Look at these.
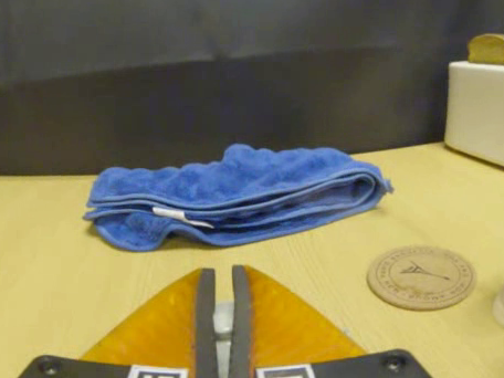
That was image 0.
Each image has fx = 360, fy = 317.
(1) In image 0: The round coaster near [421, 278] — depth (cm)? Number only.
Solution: 26.5
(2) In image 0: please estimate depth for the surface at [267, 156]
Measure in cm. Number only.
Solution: 48.7
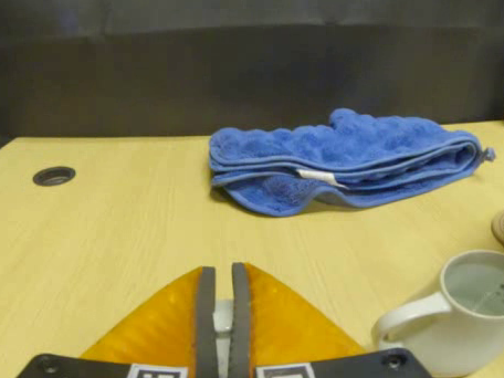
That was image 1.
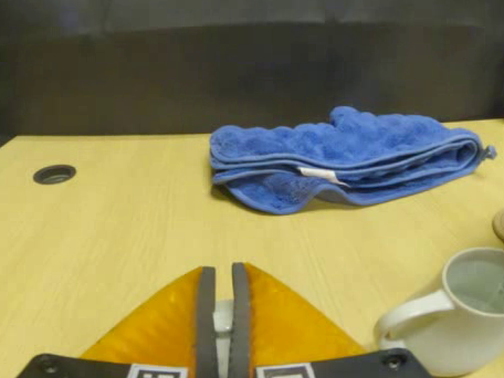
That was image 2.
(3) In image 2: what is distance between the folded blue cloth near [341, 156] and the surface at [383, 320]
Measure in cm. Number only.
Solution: 27.4
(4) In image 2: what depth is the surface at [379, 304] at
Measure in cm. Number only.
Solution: 23.9
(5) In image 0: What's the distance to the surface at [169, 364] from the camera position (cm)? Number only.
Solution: 8.4
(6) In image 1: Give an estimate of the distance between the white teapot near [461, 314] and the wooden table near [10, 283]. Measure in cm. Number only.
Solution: 30.3
